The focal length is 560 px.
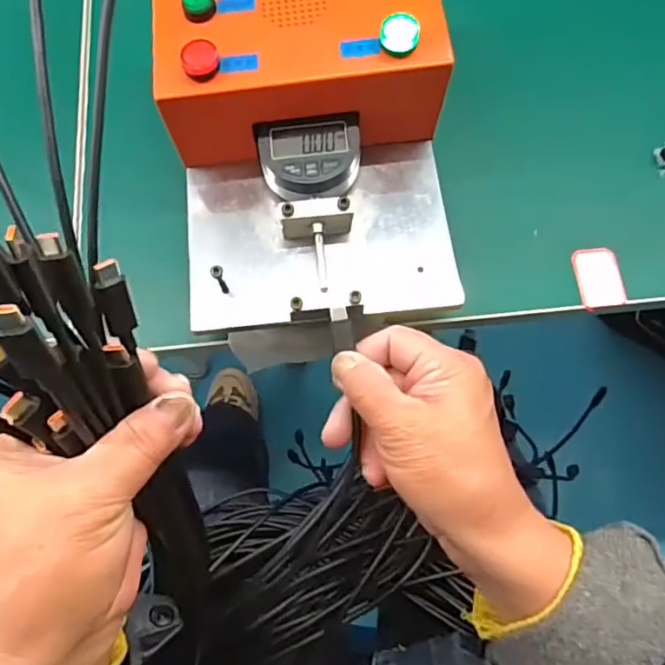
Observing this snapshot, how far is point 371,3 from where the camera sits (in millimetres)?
280

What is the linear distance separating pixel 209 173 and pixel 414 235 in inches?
5.00

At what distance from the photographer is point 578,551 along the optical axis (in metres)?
0.26

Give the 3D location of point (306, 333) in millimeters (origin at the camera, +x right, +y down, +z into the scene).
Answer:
(-15, 0, 323)

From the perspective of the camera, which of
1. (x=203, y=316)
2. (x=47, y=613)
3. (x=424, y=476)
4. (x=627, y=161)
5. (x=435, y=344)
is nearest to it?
(x=47, y=613)

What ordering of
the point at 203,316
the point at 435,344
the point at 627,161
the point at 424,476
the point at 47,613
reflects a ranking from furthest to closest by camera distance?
the point at 627,161, the point at 203,316, the point at 435,344, the point at 424,476, the point at 47,613

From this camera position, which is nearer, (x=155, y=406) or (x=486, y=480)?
(x=155, y=406)

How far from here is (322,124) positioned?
0.992 ft

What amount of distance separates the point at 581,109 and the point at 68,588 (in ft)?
1.31

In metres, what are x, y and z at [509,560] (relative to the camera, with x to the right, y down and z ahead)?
(0.073, 0.093, 0.249)

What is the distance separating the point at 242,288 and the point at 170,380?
0.10 m

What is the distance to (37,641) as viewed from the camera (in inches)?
7.24

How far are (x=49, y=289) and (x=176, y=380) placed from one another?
68 mm

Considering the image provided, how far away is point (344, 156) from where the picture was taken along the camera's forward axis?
0.29 m

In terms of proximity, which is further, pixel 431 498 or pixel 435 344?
pixel 435 344

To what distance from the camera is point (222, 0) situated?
0.28 meters

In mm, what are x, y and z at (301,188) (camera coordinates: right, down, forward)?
(-18, -81, 308)

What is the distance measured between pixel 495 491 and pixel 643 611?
70mm

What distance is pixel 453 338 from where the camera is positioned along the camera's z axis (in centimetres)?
36.6

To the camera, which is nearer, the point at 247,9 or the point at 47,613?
the point at 47,613

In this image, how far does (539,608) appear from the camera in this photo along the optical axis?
249 millimetres

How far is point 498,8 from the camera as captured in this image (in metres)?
0.41

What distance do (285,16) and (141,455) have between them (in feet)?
0.75
